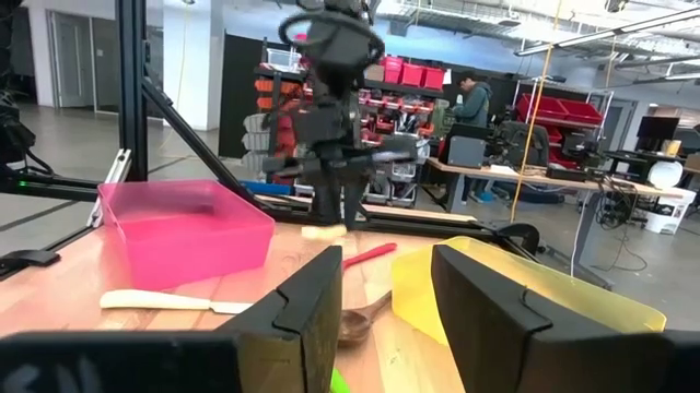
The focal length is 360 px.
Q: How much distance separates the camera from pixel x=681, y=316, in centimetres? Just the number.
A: 240.5
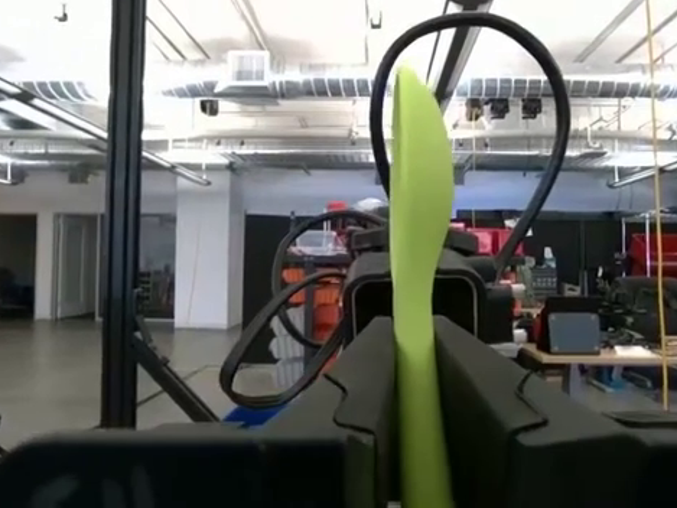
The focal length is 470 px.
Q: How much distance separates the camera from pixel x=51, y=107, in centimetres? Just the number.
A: 435.7
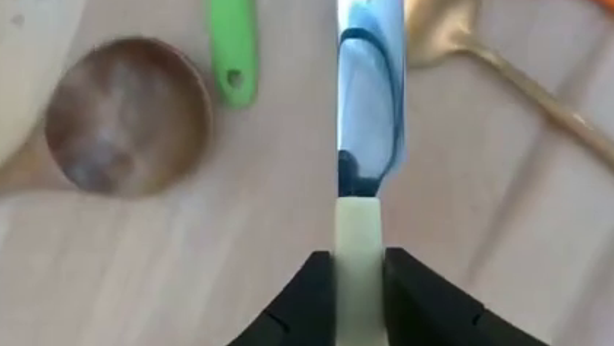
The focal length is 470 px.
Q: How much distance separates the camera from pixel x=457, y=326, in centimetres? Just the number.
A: 6.8
